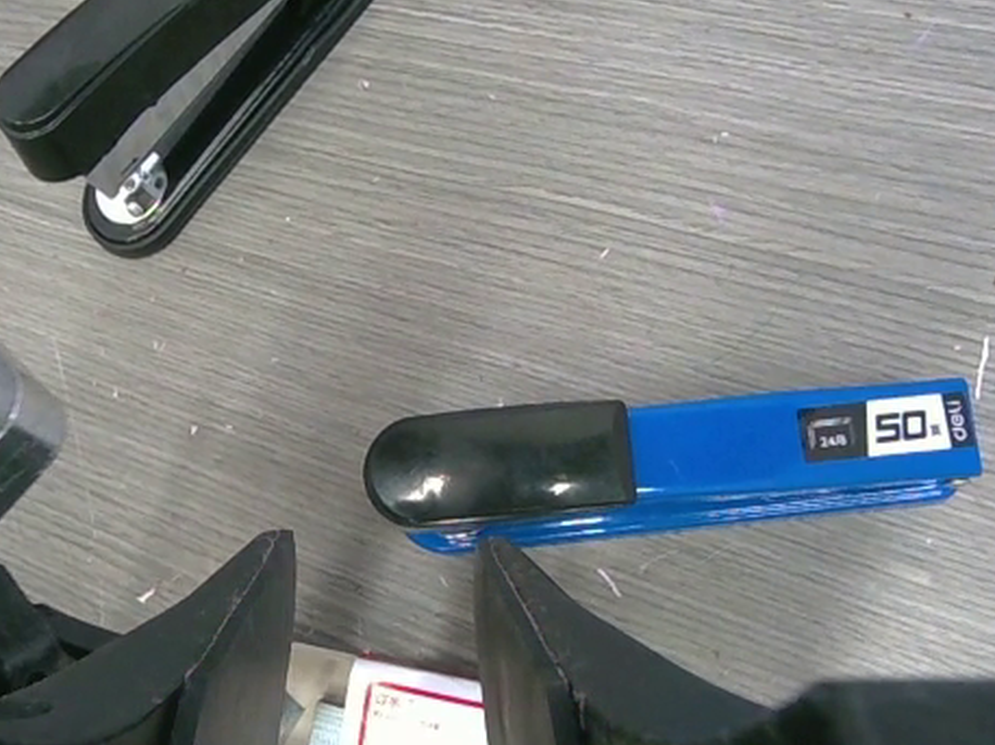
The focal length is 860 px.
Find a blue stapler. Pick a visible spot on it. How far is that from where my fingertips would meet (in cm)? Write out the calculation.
Where the fingertips would meet: pixel (382, 555), depth ≈ 14.9 cm
Blue stapler: pixel (548, 474), depth ≈ 19.8 cm
Ahead = object depth - fingertip depth = 19.8 - 14.9 = 4.9 cm
Right of the fingertips ≈ 3.8 cm
Down from the fingertips ≈ -1.3 cm
Distance = sqrt(ahead^2 + right^2 + down^2) = sqrt(4.9^2 + 3.8^2 + (-1.3)^2) = 6.3 cm
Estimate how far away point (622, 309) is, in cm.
25.5
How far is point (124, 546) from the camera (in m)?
0.290
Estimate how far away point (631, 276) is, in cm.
25.5
